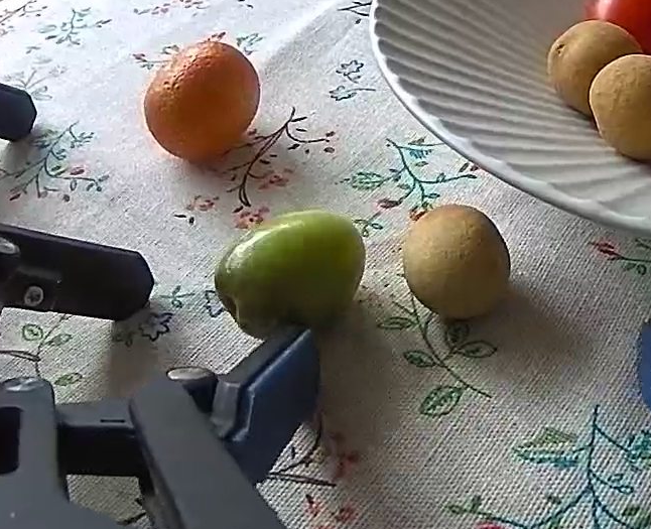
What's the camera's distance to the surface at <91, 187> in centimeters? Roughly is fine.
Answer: 23
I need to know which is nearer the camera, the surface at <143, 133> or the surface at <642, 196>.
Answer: surface at <642, 196>
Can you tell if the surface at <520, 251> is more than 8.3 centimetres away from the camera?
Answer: yes
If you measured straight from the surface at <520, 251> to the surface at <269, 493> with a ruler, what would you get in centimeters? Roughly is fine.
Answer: 9
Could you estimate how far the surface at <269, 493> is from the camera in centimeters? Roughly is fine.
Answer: 15
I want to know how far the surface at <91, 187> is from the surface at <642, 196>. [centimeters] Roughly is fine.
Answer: 16
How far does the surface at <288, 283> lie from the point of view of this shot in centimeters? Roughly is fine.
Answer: 16
